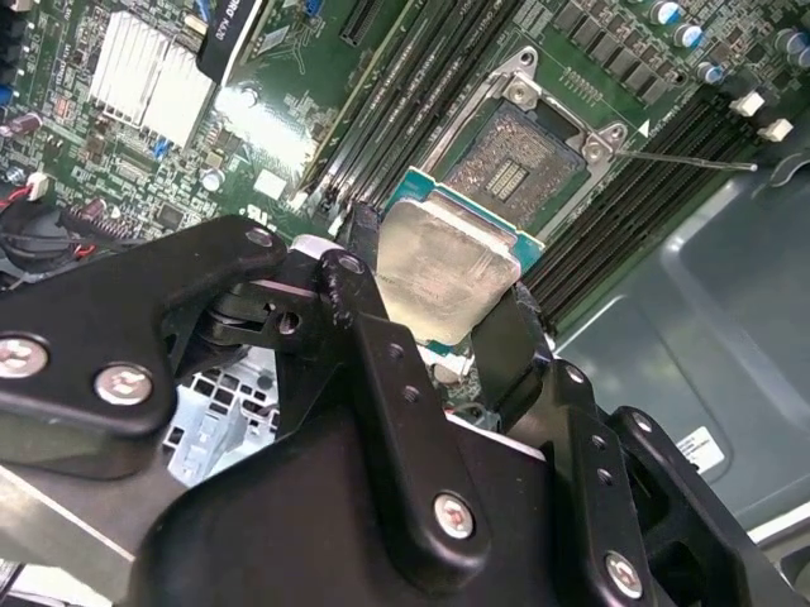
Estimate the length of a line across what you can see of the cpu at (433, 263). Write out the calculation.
Real size ≈ 4.1 cm
Endpoints: (378, 230), (496, 301)
Size in pixels = √((496 − 378)² + (301 − 230)²) = 138 px
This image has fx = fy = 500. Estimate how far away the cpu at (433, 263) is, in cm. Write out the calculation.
Depth = focal length × real size / size in pixels = 500 × 4.1 / 138 = 14.9 cm
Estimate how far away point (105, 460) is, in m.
0.06
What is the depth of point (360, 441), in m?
0.07
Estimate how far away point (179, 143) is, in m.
0.23
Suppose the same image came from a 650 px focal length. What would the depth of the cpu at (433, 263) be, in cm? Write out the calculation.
Depth = focal length × real size / size in pixels = 650 × 4.1 / 138 = 19.3 cm
